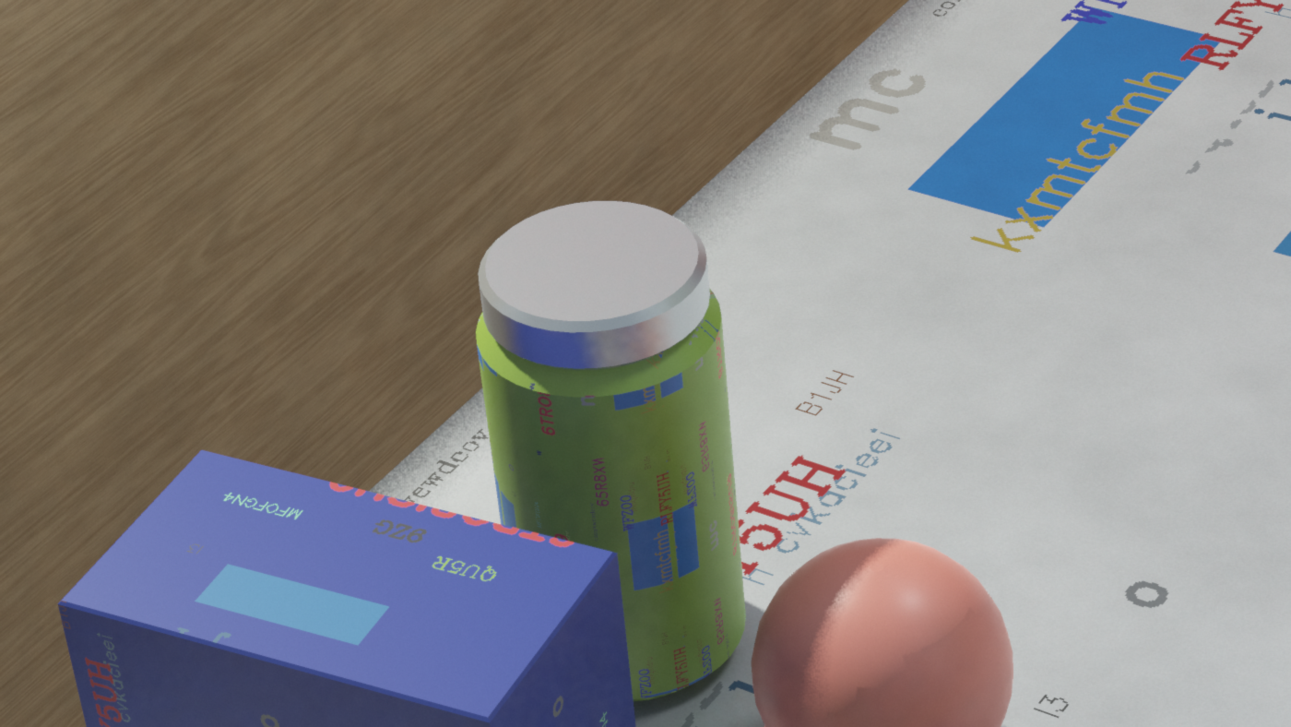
Relative to the camera, the jar seen at [619, 420] sits at a depth of 85.4 centimetres.
Ranking the spot at [888, 593] and the spot at [678, 59] by depth, the farther comes out as the spot at [678, 59].
The distance separating the spot at [527, 98] and the jar seen at [619, 420] is roughly 59.8 centimetres.
The scene depth at the spot at [585, 610] is 82.4 centimetres.
